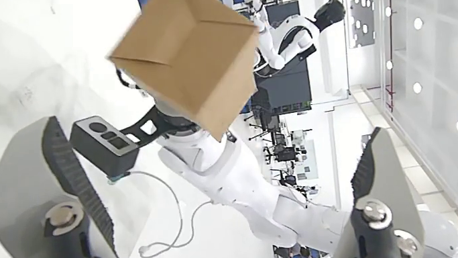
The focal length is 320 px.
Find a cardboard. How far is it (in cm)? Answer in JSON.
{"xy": [190, 49], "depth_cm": 23.4}
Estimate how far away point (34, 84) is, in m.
0.364
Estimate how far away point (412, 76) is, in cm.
673.0
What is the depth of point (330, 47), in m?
7.079
